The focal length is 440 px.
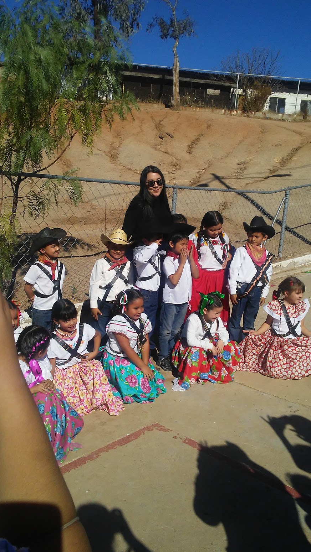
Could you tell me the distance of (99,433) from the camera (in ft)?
11.2

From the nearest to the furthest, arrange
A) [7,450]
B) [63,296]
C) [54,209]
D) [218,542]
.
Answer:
[7,450], [218,542], [63,296], [54,209]

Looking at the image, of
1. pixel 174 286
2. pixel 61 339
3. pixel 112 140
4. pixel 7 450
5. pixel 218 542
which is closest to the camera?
pixel 7 450

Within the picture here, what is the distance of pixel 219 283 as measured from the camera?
16.9 feet

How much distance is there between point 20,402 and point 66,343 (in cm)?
315

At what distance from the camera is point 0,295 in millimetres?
674

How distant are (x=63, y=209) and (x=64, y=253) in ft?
15.3

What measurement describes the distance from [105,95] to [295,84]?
111 feet

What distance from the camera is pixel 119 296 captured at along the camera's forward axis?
14.1 feet

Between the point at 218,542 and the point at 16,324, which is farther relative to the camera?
the point at 16,324

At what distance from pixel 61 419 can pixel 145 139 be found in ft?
69.4

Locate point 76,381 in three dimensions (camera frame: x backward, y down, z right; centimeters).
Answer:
(-376, 91, -68)

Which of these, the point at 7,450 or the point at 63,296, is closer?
the point at 7,450

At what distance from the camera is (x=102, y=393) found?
3.78 m

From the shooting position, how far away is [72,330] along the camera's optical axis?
151 inches

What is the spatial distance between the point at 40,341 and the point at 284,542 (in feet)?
6.87

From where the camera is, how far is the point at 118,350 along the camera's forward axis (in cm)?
404

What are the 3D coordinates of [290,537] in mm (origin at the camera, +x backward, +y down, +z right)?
(-2424, 1459, 750)

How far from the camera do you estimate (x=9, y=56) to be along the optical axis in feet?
14.5

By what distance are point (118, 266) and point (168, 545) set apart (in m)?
2.64

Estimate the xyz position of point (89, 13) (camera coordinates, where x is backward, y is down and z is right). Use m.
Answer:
(-23.26, -13.98, -3.50)

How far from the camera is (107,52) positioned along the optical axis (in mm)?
5151
